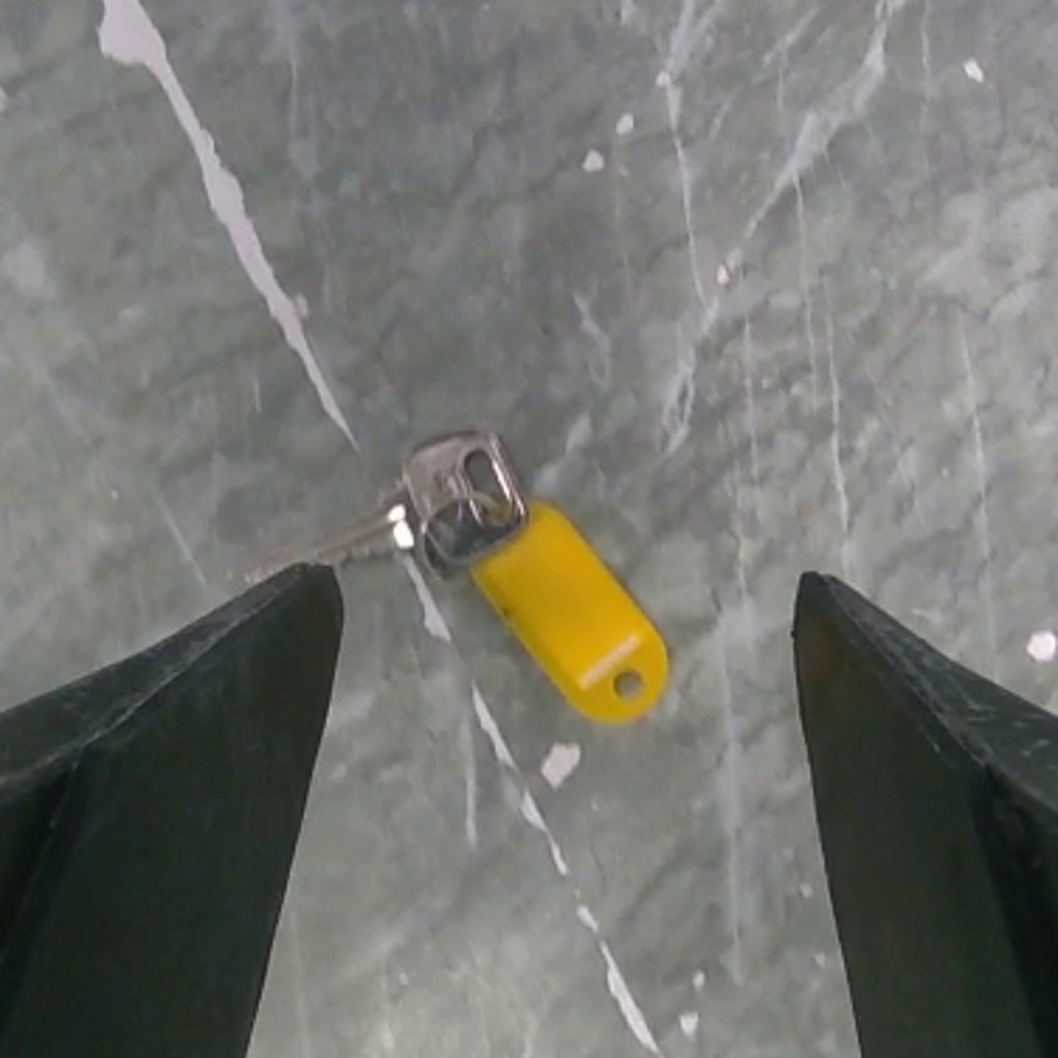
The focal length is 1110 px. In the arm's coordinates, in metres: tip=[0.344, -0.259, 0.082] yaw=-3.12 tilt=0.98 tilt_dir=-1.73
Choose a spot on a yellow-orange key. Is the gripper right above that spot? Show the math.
Yellow-orange key: at (550, 586)
Spot straight below the gripper: (532, 593)
Gap right in the image ≈ 0.003 m
Gap up in the image ≈ 0.001 m
Image right, in the arm's axes = (cos(yaw), sin(yaw)) = (cos(-3.12), sin(-3.12)) = (-1.000, -0.022)
Image up, in the arm's axes = (-sin(yaw), cos(yaw)) = (0.022, -1.000)
Move = gap right × image right + gap up × image up = 0.003 × (-1.000, -0.022) + 0.001 × (0.022, -1.000) = (-0.003, -0.001) m
Goal = tip + move = (0.344, -0.259) + (-0.003, -0.001) = (0.341, -0.260) m
Length of the move = √((-0.003)² + (-0.001)²) = 0.003 m
Lined up (within 0.02 m)? 0.003 < 0.02, so yes
